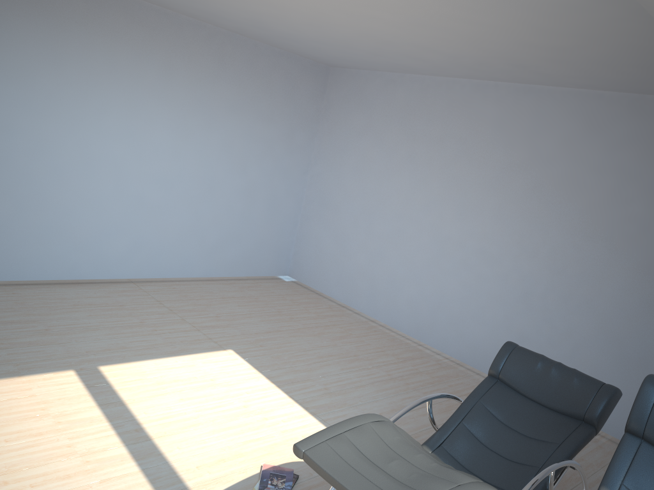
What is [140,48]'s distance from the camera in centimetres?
571

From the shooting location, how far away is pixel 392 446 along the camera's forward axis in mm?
2635

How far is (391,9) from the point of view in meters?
3.85

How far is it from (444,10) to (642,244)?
2.71 meters

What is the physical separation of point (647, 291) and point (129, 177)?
5.07m

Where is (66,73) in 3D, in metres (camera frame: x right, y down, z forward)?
(-2.44, -1.61, 5.30)

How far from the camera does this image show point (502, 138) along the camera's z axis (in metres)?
5.73

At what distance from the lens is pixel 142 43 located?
18.7 feet

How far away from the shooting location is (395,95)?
671 centimetres

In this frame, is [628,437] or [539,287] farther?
[539,287]

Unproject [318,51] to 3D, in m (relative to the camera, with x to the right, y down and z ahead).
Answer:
(-0.10, -2.18, 6.37)

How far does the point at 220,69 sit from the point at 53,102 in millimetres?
1855

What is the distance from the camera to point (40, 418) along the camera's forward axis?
3.43 meters

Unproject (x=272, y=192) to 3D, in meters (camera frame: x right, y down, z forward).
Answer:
(-0.71, -0.69, 7.38)

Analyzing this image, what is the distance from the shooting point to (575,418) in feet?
10.9

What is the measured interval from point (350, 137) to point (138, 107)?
103 inches

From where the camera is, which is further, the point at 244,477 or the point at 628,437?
the point at 244,477

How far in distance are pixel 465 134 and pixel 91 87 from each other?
150 inches

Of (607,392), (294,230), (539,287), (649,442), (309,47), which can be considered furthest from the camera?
(294,230)

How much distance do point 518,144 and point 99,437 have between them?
14.7 ft

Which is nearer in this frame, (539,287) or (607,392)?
(607,392)

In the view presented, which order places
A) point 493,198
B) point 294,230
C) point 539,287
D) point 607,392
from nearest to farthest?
point 607,392
point 539,287
point 493,198
point 294,230

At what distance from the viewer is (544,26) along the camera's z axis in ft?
11.3
